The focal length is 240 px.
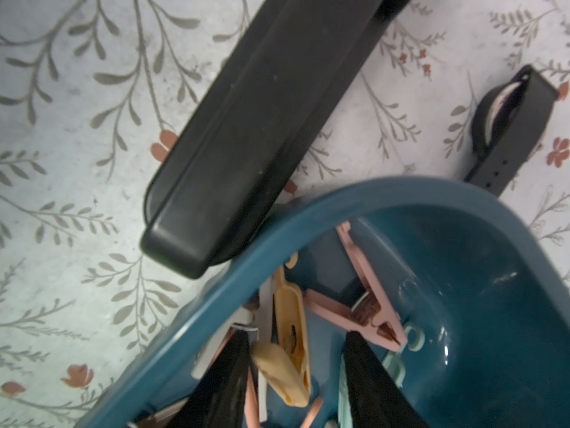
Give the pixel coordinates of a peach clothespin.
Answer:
(287, 356)

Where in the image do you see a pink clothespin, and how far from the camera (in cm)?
[360,315], 11.7 cm

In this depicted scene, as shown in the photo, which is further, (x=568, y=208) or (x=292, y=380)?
(x=568, y=208)

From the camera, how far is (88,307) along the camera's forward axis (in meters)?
0.11

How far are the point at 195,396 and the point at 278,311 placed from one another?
50 mm

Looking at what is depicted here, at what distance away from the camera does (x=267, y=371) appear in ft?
0.32

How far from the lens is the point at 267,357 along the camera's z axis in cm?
9.3

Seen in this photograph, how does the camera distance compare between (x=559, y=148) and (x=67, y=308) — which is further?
(x=559, y=148)

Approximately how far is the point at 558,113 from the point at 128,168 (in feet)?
0.73

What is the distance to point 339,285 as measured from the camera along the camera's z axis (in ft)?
0.40

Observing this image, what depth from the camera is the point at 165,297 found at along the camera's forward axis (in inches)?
4.44

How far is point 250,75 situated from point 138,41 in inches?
2.35

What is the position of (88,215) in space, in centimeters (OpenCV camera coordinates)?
(-8.0, 0.1, 10.1)

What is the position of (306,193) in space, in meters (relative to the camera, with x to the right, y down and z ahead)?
(0.011, -0.009, 0.112)

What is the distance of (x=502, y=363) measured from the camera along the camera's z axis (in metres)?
0.11

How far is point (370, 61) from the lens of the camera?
0.10 meters

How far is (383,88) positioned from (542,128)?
0.270 ft

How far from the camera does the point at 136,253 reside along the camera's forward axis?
0.351 feet
